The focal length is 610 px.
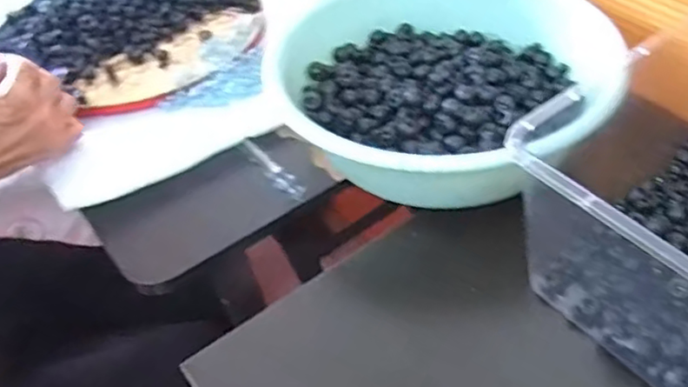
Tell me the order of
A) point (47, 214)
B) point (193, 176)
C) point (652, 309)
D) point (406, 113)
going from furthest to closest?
point (47, 214) > point (193, 176) > point (406, 113) > point (652, 309)

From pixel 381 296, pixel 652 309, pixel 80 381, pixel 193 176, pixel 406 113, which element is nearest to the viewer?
pixel 652 309

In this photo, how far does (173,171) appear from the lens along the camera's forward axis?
0.586 meters

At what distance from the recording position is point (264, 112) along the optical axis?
0.620 metres

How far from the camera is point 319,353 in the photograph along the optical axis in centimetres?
44.0

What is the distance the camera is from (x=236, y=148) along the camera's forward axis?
0.598 metres

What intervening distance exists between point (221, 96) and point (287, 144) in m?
0.093

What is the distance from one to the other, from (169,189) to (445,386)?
1.015 feet

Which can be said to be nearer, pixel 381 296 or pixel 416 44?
pixel 381 296

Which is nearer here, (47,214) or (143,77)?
(143,77)

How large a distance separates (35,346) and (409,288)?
50.5 centimetres

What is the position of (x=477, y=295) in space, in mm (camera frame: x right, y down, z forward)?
(103, 78, 453)

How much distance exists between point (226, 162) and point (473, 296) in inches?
10.70

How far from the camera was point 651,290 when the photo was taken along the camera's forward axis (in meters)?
0.410

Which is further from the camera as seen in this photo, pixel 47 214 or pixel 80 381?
pixel 47 214

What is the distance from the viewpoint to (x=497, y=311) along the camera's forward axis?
1.455ft

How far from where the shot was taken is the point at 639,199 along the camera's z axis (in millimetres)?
460

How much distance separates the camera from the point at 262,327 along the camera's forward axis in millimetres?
454

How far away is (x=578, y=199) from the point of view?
31.8 centimetres

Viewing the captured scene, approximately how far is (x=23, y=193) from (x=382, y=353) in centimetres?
65.9

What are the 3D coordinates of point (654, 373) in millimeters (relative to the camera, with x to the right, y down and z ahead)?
(204, 118, 367)

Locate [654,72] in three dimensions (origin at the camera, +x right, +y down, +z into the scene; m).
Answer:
(0.288, -0.112, 0.531)

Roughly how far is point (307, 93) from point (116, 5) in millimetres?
315
